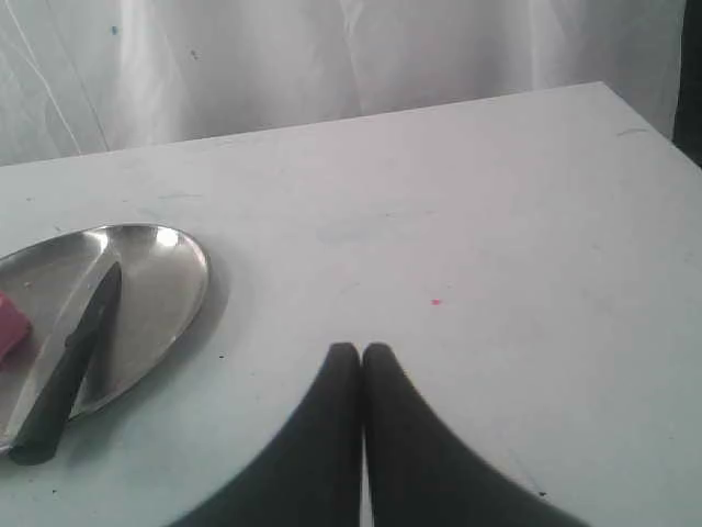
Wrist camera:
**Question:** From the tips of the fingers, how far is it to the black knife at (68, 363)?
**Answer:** 33.0 centimetres

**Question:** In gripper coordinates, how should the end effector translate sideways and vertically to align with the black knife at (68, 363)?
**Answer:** 19.4 centimetres to the left and 14.2 centimetres down

